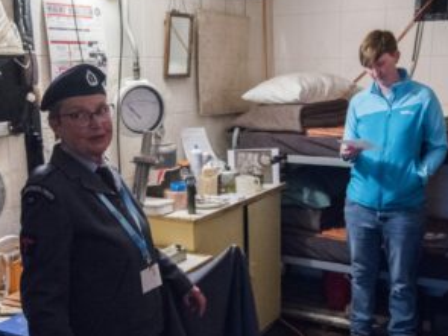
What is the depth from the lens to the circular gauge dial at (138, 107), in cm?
331.2
